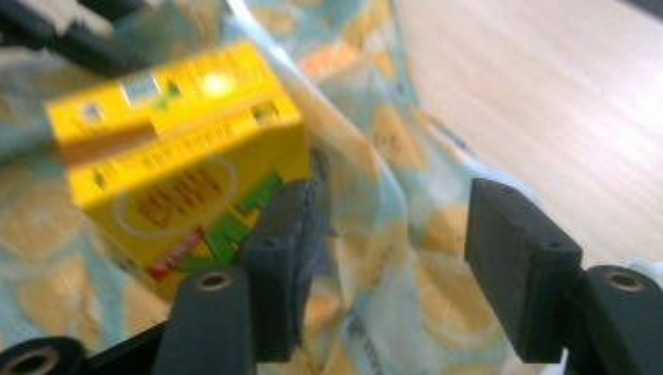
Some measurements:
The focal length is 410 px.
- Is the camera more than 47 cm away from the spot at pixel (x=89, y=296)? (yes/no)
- No.
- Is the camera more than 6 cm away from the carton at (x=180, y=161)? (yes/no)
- Yes.
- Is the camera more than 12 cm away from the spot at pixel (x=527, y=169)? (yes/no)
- Yes.
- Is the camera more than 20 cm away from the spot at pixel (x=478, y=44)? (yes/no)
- Yes.
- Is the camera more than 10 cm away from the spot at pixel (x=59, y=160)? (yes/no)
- Yes.
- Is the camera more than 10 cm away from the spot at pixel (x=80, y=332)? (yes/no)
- Yes.
